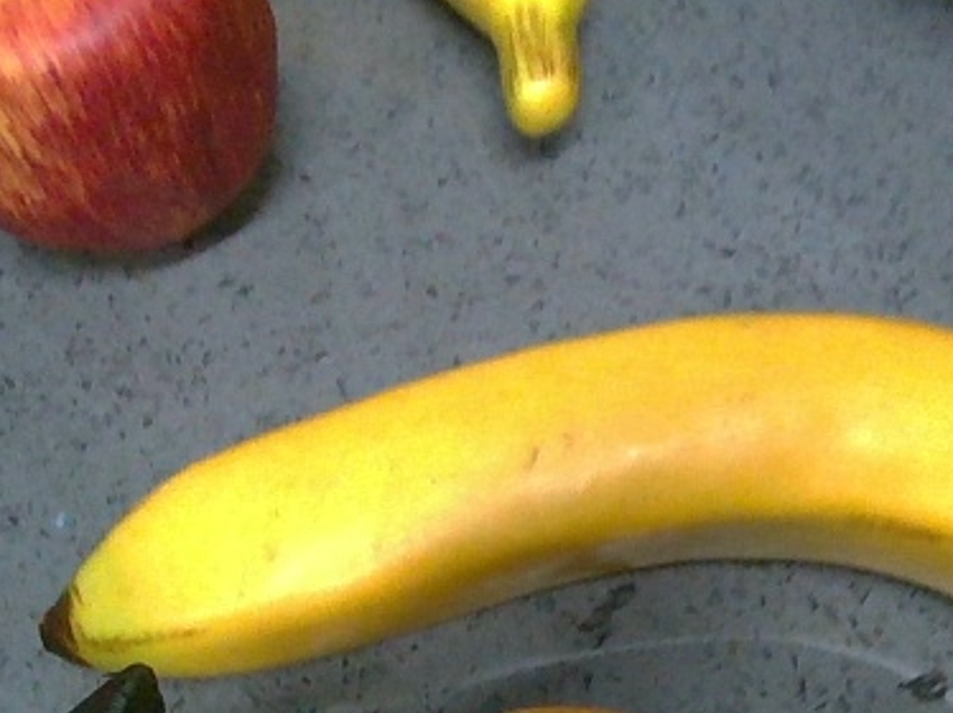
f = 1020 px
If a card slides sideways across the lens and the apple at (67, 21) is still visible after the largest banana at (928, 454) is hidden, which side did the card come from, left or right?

right

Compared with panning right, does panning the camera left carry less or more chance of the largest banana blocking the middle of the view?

less

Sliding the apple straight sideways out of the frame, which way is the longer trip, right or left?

right

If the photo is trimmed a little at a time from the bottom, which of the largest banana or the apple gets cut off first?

the largest banana

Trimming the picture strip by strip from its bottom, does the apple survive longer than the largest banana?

yes

